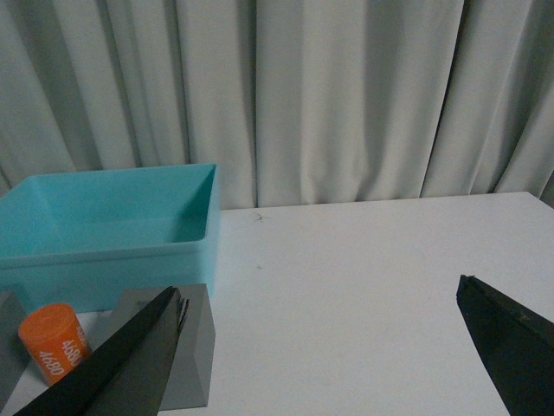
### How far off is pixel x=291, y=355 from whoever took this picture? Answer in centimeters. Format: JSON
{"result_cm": 37.8}

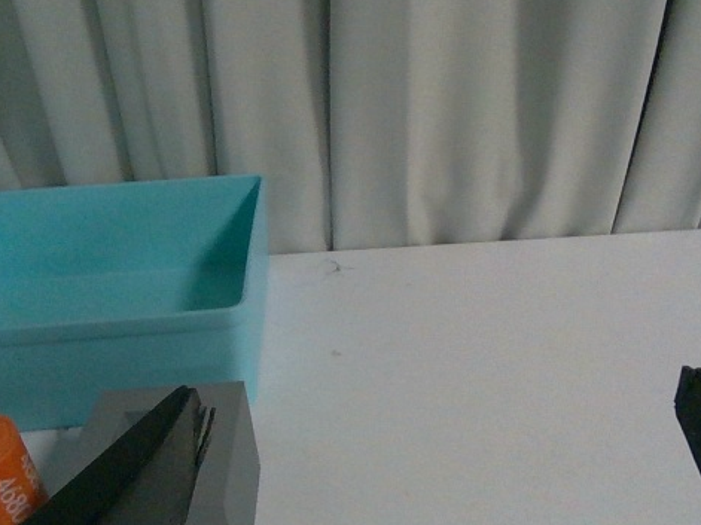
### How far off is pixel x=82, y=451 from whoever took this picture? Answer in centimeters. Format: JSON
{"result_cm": 32.8}

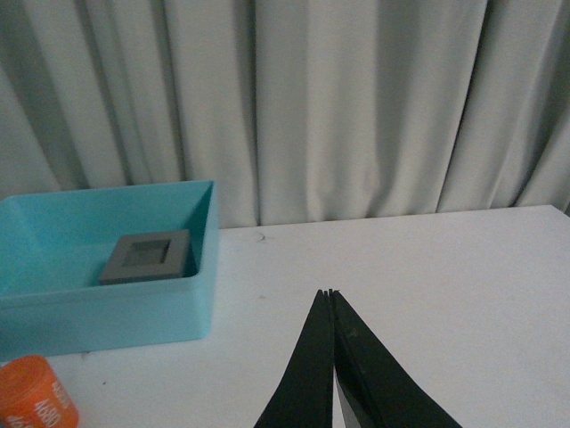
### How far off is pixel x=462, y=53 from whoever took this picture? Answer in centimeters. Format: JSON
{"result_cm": 46.1}

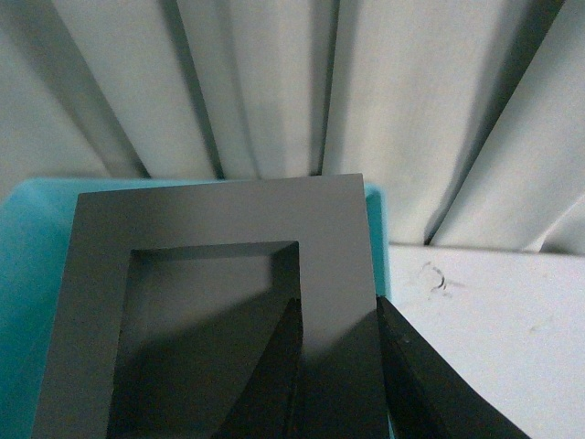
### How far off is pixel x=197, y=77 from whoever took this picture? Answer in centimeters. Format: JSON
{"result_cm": 23.3}

